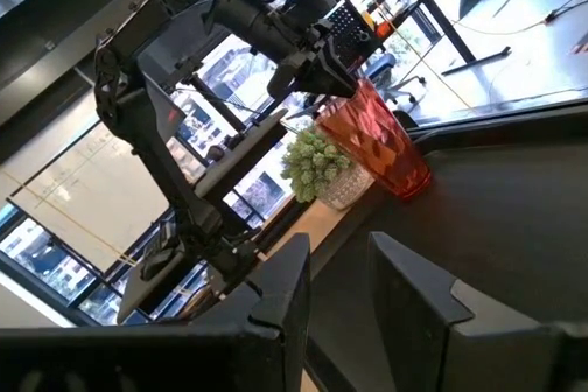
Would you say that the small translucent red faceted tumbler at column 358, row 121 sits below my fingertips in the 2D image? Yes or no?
No
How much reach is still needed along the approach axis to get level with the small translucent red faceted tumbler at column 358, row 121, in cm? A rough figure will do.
37 cm
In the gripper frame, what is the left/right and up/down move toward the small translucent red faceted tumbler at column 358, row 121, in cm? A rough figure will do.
Right by 5 cm, down by 4 cm
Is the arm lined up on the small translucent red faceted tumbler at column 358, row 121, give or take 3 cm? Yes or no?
No
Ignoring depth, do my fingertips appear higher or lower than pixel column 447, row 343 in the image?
Higher
